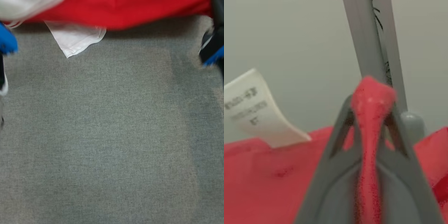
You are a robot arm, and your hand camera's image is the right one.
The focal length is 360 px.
Input: Estimate how far from the lens pixel (339, 18) is. In inches, please. A rough figure will do. Leave out the unit.
Output: 19
Input: Let me know the depth of pixel (252, 7). In inches, please. A rough figure will do. Leave out the unit.
Output: 21
Input: Could you work out the distance between pixel (280, 63) and pixel (307, 37), in inches? A rough figure will do. Leave out the unit.
Output: 3
Input: Say the depth of pixel (339, 48). In inches, please. A rough figure will do. Leave out the unit.
Output: 20
